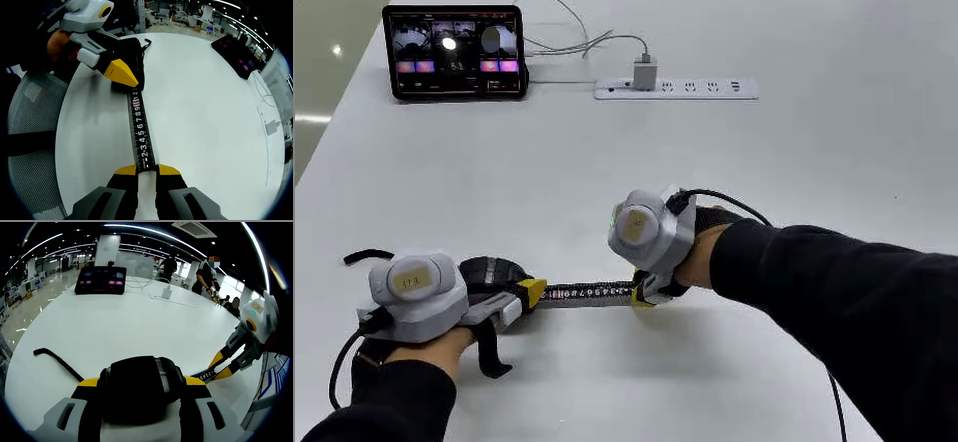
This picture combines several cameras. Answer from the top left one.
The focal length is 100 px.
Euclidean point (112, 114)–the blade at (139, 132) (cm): 6.6
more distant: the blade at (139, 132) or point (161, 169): blade at (139, 132)
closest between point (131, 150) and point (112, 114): point (131, 150)
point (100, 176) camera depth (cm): 11.7
